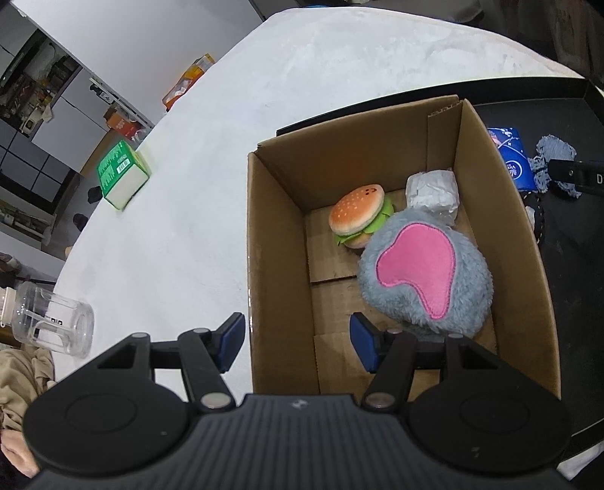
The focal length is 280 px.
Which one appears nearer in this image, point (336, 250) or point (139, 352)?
point (139, 352)

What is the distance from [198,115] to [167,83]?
0.99 meters

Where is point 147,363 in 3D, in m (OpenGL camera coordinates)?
(-0.045, -0.034, -0.071)

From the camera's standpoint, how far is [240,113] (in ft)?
1.23

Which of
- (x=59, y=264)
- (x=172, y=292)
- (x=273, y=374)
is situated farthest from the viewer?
(x=59, y=264)

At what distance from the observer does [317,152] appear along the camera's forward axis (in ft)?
0.57

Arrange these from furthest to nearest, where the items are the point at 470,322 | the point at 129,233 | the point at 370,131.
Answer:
the point at 129,233, the point at 370,131, the point at 470,322

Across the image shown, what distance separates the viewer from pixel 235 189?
0.31 metres

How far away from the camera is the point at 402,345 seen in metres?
0.08

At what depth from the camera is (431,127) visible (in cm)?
14.9

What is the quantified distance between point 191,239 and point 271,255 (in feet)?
0.63

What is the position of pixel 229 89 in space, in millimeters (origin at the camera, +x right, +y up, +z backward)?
(-120, 281, -423)

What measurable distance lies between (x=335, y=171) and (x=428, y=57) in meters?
0.24

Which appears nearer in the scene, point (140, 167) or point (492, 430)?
point (492, 430)

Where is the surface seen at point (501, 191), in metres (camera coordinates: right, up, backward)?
(0.103, 0.030, -0.112)

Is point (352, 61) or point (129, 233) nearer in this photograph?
point (352, 61)

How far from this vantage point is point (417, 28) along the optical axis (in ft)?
0.93

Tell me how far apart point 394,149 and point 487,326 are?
0.13m

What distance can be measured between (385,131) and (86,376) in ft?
0.61

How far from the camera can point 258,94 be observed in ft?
1.23

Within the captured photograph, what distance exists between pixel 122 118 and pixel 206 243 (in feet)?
5.93

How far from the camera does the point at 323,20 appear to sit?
388mm

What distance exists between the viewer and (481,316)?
11.5 cm
